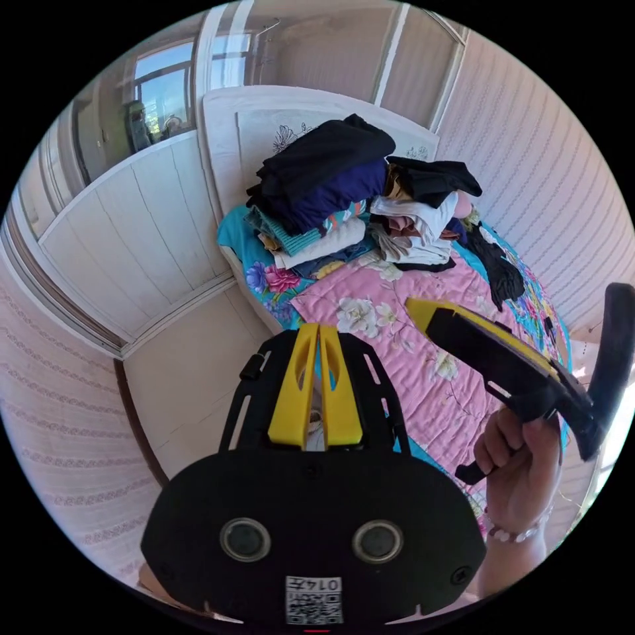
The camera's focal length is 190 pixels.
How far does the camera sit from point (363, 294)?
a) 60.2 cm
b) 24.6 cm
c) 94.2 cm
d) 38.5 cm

a) 60.2 cm

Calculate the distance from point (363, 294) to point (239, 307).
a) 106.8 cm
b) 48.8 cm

a) 106.8 cm

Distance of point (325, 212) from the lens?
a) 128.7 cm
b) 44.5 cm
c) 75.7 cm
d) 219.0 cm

b) 44.5 cm

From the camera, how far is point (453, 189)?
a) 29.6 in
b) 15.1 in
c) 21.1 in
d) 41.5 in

b) 15.1 in

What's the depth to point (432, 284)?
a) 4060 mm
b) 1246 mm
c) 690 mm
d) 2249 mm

c) 690 mm

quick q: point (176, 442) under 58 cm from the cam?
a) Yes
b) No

b) No

